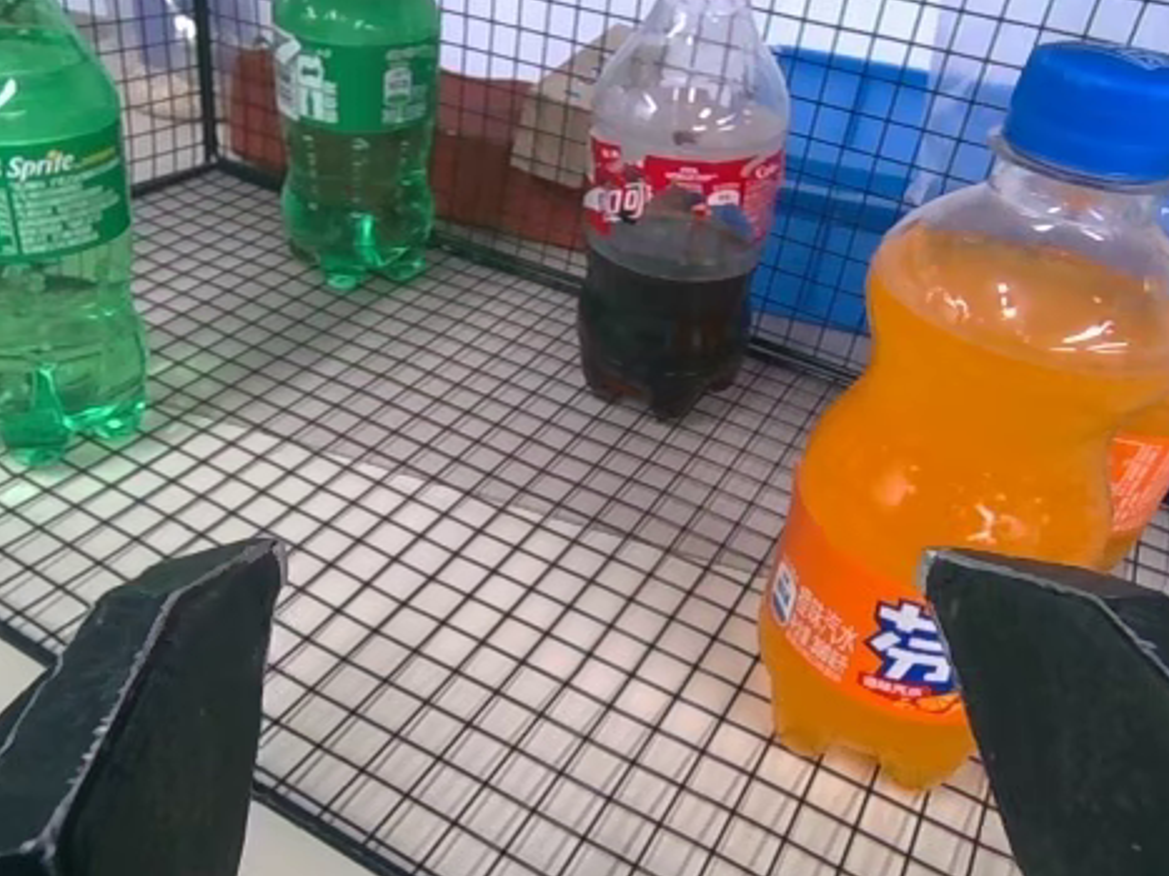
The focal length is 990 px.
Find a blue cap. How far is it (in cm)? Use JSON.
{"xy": [1110, 111], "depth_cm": 16.7}
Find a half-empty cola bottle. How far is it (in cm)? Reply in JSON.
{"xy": [689, 166], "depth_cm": 31.3}
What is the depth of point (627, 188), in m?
0.323
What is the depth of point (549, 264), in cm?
45.6
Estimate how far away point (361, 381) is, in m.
0.373
